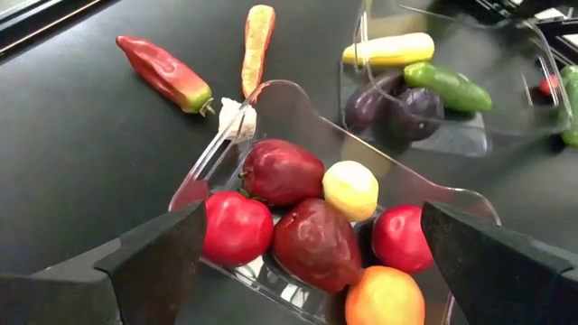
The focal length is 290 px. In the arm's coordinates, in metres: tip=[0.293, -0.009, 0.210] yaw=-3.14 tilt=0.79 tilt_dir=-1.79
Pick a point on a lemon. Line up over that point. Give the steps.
Lemon: pixel (349, 181)
Going straight down, the gripper lands at: (257, 265)
Gap right in the picture: about 0.076 m
Gap up in the picture: about 0.072 m
Picture right, in the arm's axes = (cos(yaw), sin(yaw)) = (cos(-3.14), sin(-3.14)) = (-1.000, -0.002)
Picture up, in the arm's axes = (-sin(yaw), cos(yaw)) = (0.002, -1.000)
Move = gap right * picture right + gap up * picture up = 0.076 * (-1.000, -0.002) + 0.072 * (0.002, -1.000) = (-0.076, -0.072) m
Target = tip + move = (0.293, -0.009) + (-0.076, -0.072) = (0.217, -0.081) m
Length of the move = sqrt((-0.076)^2 + (-0.072)^2) = 0.105 m
Already lined up (within 0.02 m)? 0.105 >= 0.02, so no
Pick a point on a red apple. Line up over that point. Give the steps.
Red apple: pixel (239, 219)
Going straight down, the gripper lands at: (257, 265)
Gap right in the picture: about -0.024 m
Gap up in the picture: about 0.031 m
Picture right, in the arm's axes = (cos(yaw), sin(yaw)) = (cos(-3.14), sin(-3.14)) = (-1.000, -0.002)
Picture up, in the arm's axes = (-sin(yaw), cos(yaw)) = (0.002, -1.000)
Move = gap right * picture right + gap up * picture up = -0.024 * (-1.000, -0.002) + 0.031 * (0.002, -1.000) = (0.024, -0.031) m
Target = tip + move = (0.293, -0.009) + (0.024, -0.031) = (0.317, -0.040) m
Length of the move = sqrt(0.024^2 + (-0.031)^2) = 0.039 m
Already lined up (within 0.02 m)? 0.039 >= 0.02, so no
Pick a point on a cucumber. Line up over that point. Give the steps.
Cucumber: pixel (464, 96)
Going straight down, the gripper lands at: (257, 265)
Gap right in the picture: about 0.270 m
Gap up in the picture: about 0.222 m
Picture right, in the arm's axes = (cos(yaw), sin(yaw)) = (cos(-3.14), sin(-3.14)) = (-1.000, -0.002)
Picture up, in the arm's axes = (-sin(yaw), cos(yaw)) = (0.002, -1.000)
Move = gap right * picture right + gap up * picture up = 0.270 * (-1.000, -0.002) + 0.222 * (0.002, -1.000) = (-0.270, -0.223) m
Target = tip + move = (0.293, -0.009) + (-0.270, -0.223) = (0.023, -0.232) m
Length of the move = sqrt((-0.270)^2 + (-0.223)^2) = 0.350 m
Already lined up (within 0.02 m)? 0.350 >= 0.02, so no
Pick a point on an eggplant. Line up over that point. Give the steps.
Eggplant: pixel (414, 114)
Going straight down, the gripper lands at: (257, 265)
Gap right in the picture: about 0.176 m
Gap up in the picture: about 0.173 m
Picture right, in the arm's axes = (cos(yaw), sin(yaw)) = (cos(-3.14), sin(-3.14)) = (-1.000, -0.002)
Picture up, in the arm's axes = (-sin(yaw), cos(yaw)) = (0.002, -1.000)
Move = gap right * picture right + gap up * picture up = 0.176 * (-1.000, -0.002) + 0.173 * (0.002, -1.000) = (-0.176, -0.173) m
Target = tip + move = (0.293, -0.009) + (-0.176, -0.173) = (0.117, -0.182) m
Length of the move = sqrt((-0.176)^2 + (-0.173)^2) = 0.247 m
Already lined up (within 0.02 m)? 0.247 >= 0.02, so no
